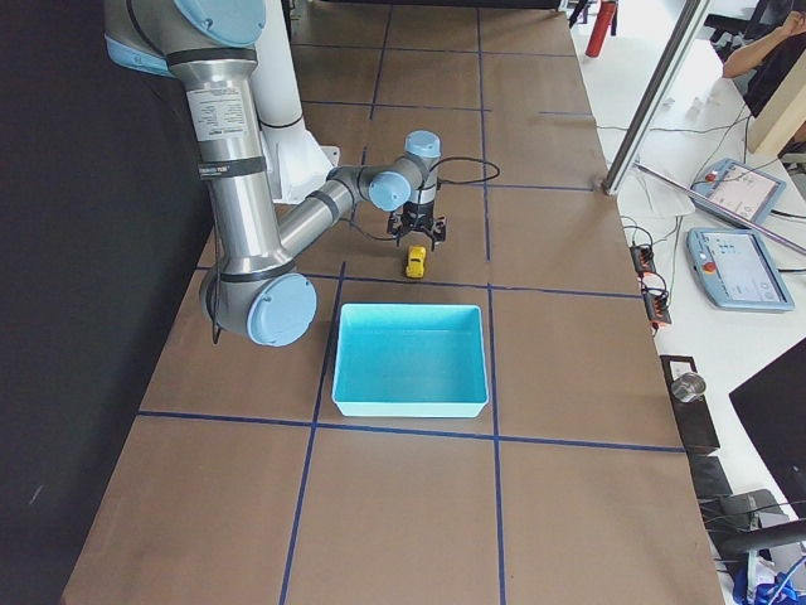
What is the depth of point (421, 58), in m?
1.894
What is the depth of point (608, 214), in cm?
139.4
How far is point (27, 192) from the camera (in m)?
0.778
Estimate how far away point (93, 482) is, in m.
1.045
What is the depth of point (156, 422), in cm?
102.7
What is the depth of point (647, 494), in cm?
94.1
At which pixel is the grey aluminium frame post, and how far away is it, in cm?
(688, 20), 102.6 cm
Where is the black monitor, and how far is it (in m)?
(771, 403), 0.903 m
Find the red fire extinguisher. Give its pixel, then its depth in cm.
(605, 19), 195.6 cm
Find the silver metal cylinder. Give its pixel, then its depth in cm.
(690, 386), 109.1 cm
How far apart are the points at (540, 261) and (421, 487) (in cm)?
68.8
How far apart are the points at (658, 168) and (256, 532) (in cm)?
168.4
